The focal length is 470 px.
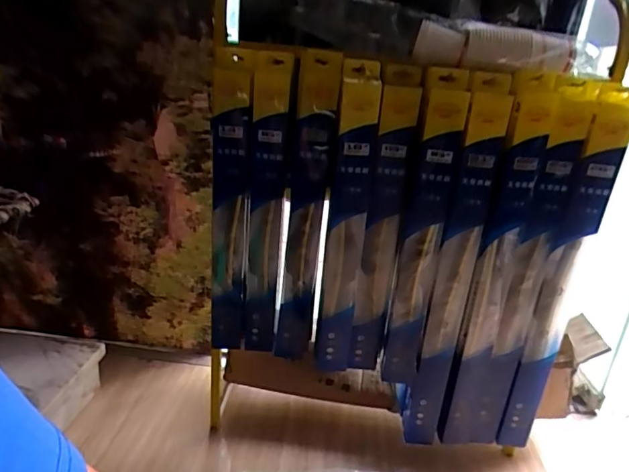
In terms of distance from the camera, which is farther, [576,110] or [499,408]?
[499,408]

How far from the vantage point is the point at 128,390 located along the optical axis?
1.192m

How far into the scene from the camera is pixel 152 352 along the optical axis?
1.310 meters

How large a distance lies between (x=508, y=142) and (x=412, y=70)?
192 millimetres

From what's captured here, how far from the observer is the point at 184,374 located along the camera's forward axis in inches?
49.46

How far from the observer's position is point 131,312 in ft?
4.285

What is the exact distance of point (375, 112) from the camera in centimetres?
75.0

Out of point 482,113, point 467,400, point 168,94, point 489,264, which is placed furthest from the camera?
point 168,94

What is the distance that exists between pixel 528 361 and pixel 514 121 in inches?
17.98

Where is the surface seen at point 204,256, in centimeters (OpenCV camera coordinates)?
(-28.9, 5.4, 124.6)

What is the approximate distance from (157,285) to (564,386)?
103.0cm

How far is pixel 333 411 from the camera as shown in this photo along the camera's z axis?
121.1 centimetres

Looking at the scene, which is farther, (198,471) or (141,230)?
(141,230)

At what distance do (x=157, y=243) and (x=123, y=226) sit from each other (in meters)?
0.093

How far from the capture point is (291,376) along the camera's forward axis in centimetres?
109.7

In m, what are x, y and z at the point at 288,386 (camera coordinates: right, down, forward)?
(-0.062, 0.352, 1.107)

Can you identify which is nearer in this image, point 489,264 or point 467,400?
point 489,264

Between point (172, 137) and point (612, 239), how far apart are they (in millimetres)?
1074

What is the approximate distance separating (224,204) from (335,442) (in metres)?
0.733

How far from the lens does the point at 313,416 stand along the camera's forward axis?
47.85 inches

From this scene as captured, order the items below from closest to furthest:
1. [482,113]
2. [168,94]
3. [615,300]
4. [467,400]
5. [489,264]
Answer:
[482,113] → [489,264] → [467,400] → [168,94] → [615,300]

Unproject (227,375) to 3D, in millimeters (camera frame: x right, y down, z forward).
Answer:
(-207, 333, 1125)

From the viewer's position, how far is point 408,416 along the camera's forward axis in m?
0.951
